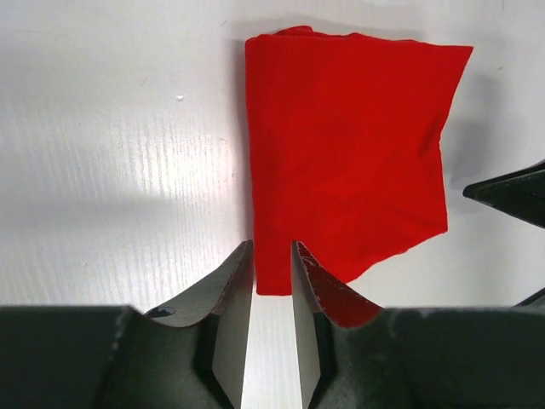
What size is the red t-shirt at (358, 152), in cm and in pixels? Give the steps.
Physical size ~ 17.2 cm
Endpoints: (358, 34), (358, 276)
Size in the image = 276 - 34 = 242 px
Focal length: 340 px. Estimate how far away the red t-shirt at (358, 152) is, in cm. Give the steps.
Distance = focal length * physical size / size in the image = 340 * 17.2 / 242 = 24.2 cm
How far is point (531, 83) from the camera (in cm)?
41.0
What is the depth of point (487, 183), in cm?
30.6
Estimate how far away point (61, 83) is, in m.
0.174
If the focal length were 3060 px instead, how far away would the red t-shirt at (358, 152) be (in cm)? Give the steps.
Distance = focal length * physical size / size in the image = 3060 * 17.2 / 242 = 217.5 cm
